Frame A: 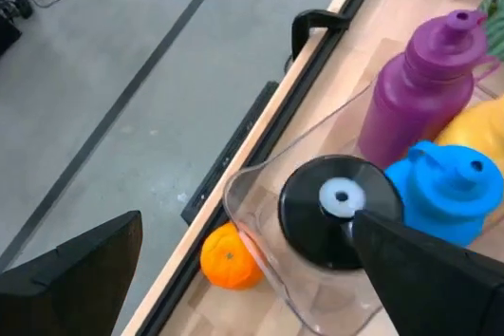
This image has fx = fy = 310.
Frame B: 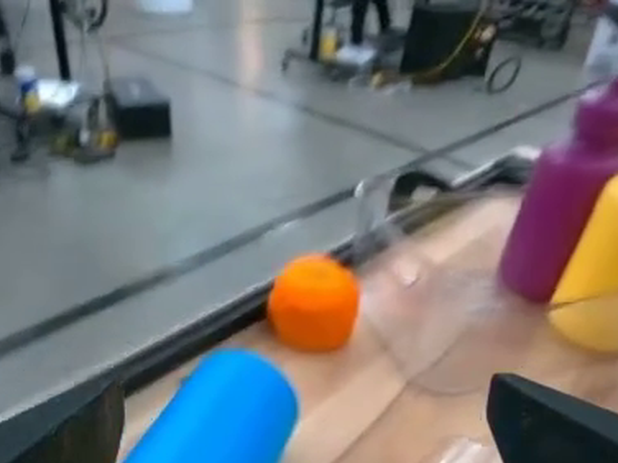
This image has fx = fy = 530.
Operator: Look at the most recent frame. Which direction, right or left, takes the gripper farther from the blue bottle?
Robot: right
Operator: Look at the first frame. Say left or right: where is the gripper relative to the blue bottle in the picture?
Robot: left
